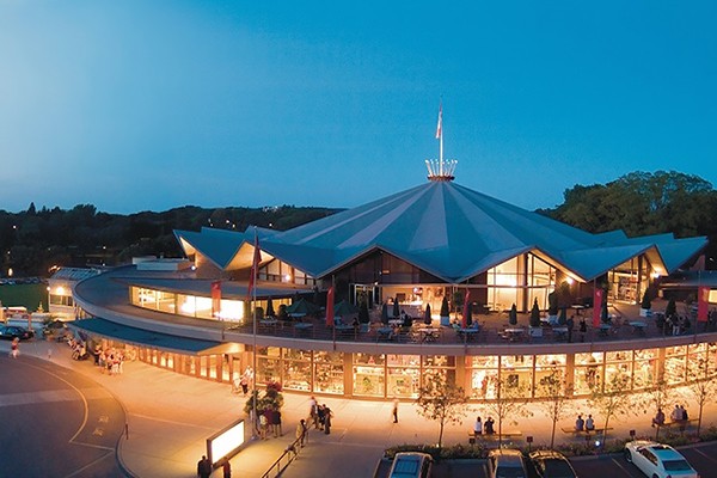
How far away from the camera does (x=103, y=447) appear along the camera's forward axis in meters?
23.3

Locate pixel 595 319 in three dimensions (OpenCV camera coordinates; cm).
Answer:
(1168, 397, 3005)

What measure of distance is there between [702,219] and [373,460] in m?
57.5

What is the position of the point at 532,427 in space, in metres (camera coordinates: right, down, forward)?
(7.29, 7.89, 25.56)

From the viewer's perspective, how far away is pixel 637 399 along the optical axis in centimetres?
2911

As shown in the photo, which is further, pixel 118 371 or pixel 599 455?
pixel 118 371

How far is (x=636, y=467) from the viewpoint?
21.4 meters

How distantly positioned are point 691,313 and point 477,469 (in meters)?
21.8

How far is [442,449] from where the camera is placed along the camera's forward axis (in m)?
22.2

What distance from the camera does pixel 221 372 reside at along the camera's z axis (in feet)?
106

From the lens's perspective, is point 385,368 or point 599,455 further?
point 385,368

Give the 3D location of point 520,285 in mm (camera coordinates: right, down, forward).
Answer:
(9937, 2824, 37438)

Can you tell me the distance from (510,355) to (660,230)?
45.5 meters

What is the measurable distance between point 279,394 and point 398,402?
6.50m

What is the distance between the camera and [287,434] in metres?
24.6

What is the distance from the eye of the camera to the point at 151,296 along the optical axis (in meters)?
40.2

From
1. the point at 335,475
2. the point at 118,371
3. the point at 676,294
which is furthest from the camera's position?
the point at 676,294

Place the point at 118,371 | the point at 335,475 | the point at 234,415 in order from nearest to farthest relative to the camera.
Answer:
the point at 335,475
the point at 234,415
the point at 118,371

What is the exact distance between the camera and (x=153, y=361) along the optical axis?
36.1 metres

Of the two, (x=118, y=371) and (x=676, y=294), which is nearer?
(x=118, y=371)

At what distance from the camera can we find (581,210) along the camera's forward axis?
234 feet

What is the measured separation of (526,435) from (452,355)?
499cm

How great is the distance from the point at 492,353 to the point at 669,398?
361 inches
